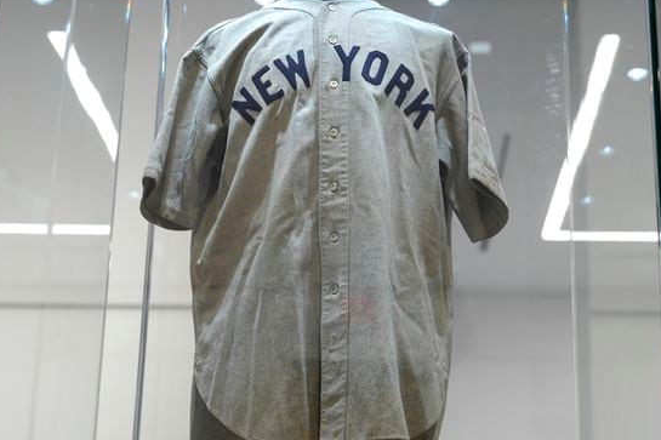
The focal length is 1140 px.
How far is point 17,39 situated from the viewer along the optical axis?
88.3 inches

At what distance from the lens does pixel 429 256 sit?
211cm

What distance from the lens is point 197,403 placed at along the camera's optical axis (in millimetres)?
2079

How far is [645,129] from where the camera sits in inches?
80.3

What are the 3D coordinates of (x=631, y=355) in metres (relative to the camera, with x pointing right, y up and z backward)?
(0.55, -0.25, -2.11)

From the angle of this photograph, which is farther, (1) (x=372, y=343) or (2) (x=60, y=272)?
(2) (x=60, y=272)

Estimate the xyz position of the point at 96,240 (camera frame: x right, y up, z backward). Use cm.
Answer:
(-51, -5, -252)

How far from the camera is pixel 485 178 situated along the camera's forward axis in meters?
2.15

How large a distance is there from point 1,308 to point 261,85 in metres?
0.64

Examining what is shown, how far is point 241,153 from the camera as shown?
212 centimetres

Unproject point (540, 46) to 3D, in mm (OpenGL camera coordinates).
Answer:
(467, 386, -2535)

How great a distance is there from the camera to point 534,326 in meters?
2.42

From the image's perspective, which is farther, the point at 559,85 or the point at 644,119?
the point at 559,85

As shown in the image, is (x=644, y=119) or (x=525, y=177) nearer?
(x=644, y=119)

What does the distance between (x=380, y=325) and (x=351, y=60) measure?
1.68 ft

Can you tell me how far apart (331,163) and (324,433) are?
18.8 inches

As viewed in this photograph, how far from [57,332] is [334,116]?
2.48ft

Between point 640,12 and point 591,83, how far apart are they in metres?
0.28

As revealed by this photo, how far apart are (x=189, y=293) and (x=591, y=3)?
1052mm

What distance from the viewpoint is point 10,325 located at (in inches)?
86.0

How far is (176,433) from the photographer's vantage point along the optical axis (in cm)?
233
